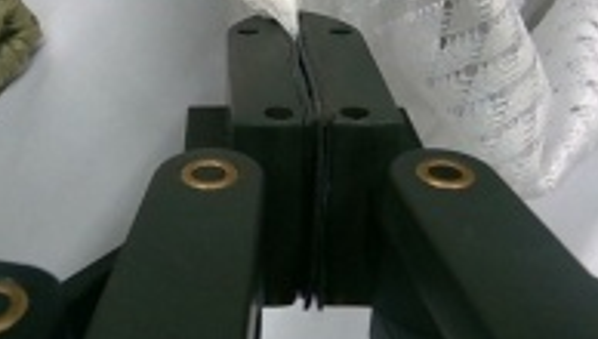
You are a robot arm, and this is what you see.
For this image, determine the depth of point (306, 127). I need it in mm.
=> Around 75 millimetres
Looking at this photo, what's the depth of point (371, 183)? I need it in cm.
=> Around 7.6 centimetres
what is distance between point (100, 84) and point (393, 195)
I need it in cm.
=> Around 9.7 centimetres
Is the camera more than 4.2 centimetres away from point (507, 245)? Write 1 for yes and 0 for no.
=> 1
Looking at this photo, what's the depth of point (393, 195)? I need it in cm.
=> Around 7.0 centimetres
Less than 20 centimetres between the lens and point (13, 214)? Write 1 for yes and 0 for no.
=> 1
